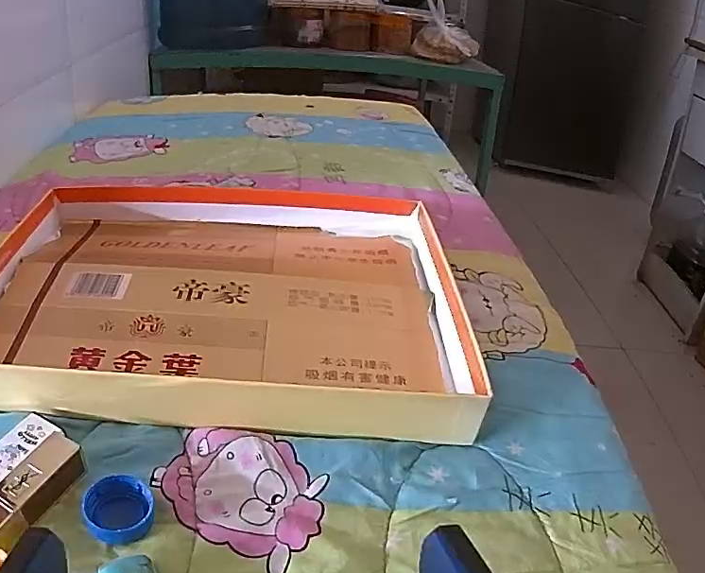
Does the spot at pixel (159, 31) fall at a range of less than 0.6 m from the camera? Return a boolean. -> false
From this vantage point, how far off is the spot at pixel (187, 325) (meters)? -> 0.33 m
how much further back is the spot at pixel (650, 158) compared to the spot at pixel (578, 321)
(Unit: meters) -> 0.82 m
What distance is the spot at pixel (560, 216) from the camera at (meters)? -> 2.03 m
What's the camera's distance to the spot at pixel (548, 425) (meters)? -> 0.31 m
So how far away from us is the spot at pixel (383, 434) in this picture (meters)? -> 0.28 m
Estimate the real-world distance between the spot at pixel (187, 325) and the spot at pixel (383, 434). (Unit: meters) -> 0.14 m
